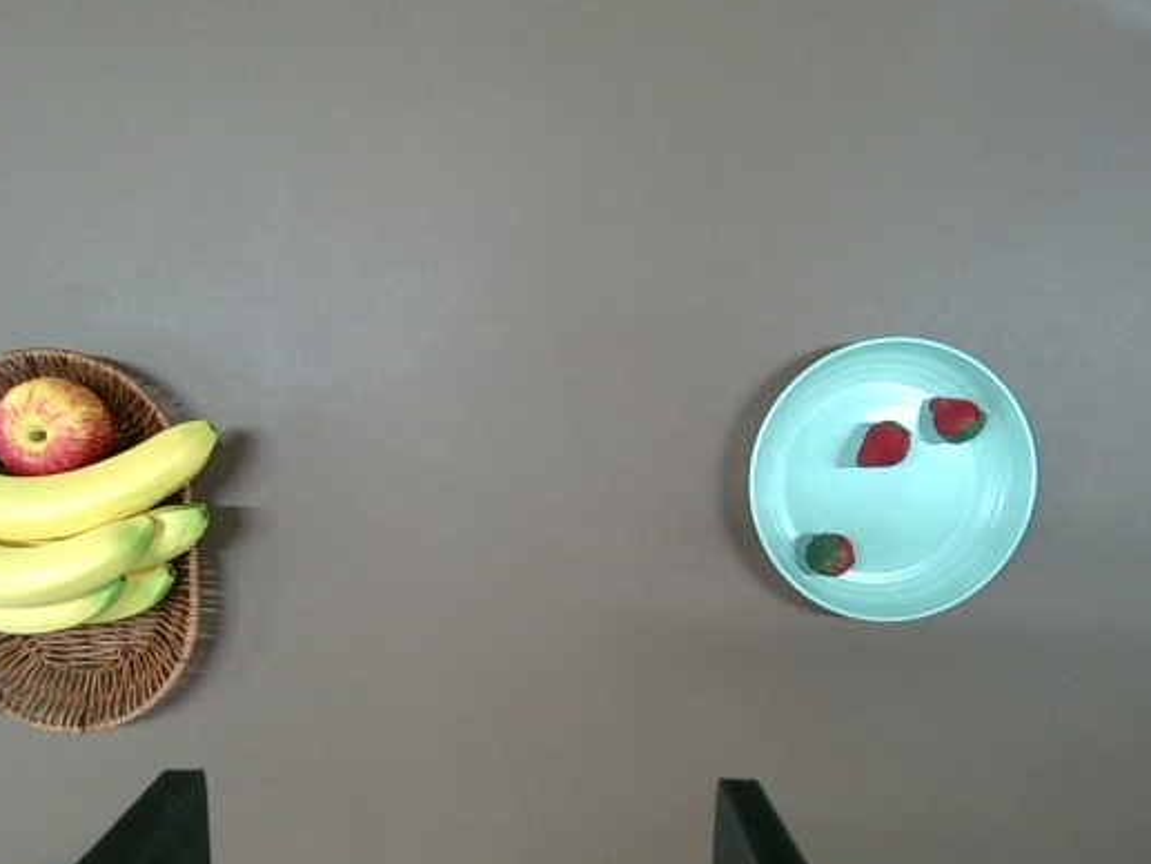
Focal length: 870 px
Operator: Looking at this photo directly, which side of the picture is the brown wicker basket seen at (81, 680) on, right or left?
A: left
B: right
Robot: A
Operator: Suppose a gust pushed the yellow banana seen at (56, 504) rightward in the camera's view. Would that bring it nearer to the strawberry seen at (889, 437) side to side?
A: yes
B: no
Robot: A
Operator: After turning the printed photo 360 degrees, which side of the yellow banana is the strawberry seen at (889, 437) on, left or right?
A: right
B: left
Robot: A
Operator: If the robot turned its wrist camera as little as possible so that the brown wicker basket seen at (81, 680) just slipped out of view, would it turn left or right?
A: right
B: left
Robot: A
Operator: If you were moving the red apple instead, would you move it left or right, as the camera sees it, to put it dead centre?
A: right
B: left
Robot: A
